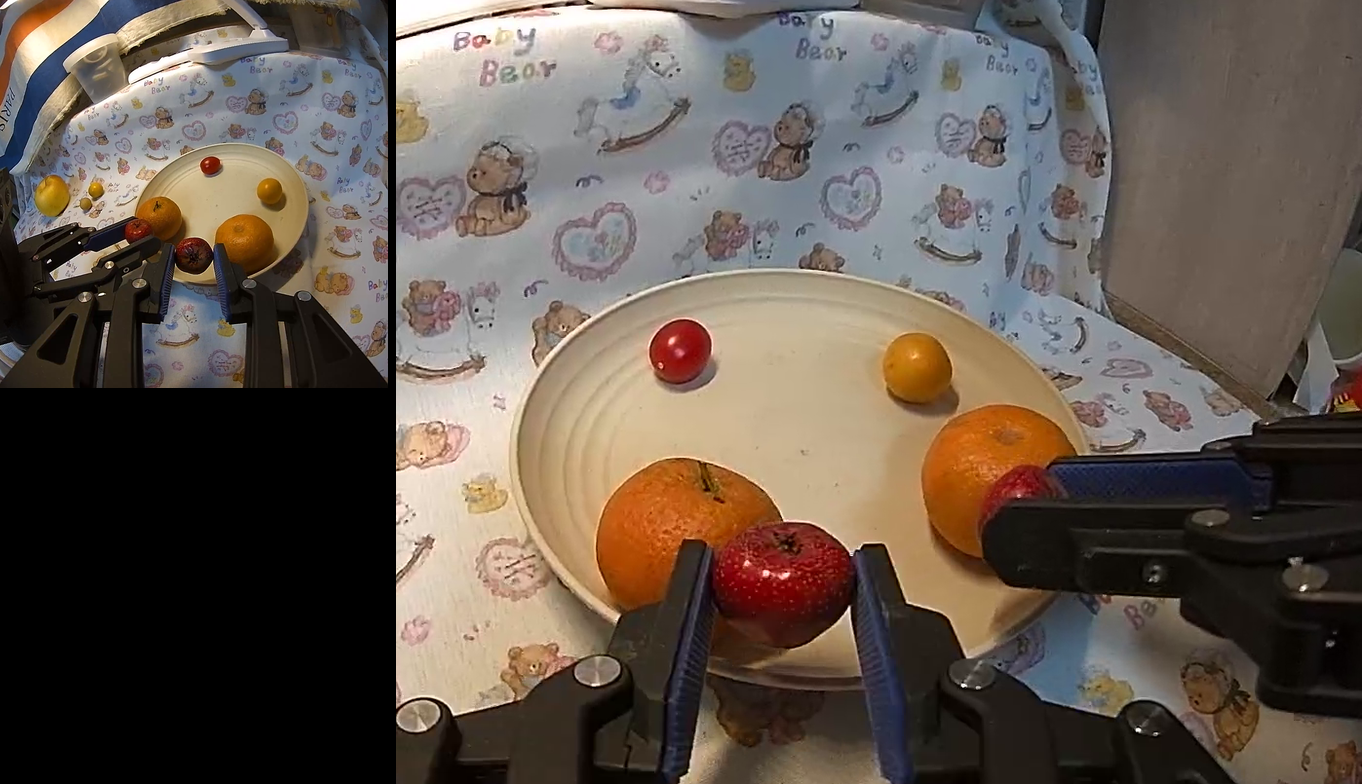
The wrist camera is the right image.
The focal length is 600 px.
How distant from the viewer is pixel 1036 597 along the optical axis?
0.156 meters

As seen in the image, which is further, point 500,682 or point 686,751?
point 500,682

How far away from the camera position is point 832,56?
0.239 m

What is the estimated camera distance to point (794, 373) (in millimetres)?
241

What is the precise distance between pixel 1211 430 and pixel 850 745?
260 millimetres

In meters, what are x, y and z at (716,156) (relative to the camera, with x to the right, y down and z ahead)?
(-0.065, -0.100, 0.232)

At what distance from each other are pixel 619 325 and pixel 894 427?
0.379 ft

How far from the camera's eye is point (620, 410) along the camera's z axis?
0.205 meters

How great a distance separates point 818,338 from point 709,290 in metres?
0.052

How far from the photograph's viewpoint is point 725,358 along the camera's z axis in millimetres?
241

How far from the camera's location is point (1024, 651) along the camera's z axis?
165 mm

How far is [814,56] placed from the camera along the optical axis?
0.233 metres

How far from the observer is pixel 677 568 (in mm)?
102

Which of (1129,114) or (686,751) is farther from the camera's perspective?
(1129,114)

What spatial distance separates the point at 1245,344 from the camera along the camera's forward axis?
0.337 m

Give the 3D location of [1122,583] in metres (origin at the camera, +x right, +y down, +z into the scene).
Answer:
(0.045, 0.034, 0.099)

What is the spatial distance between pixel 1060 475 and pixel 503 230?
20.4cm

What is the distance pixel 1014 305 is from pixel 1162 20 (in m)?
0.221

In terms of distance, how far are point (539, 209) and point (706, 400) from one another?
0.099 metres

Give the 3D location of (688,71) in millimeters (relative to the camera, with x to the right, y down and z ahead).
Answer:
(-69, -126, 199)

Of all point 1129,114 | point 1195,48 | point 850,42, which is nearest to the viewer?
point 850,42

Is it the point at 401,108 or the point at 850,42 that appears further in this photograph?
the point at 850,42

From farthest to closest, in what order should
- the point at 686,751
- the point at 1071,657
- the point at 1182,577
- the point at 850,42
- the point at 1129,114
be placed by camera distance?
the point at 1129,114
the point at 850,42
the point at 1071,657
the point at 1182,577
the point at 686,751
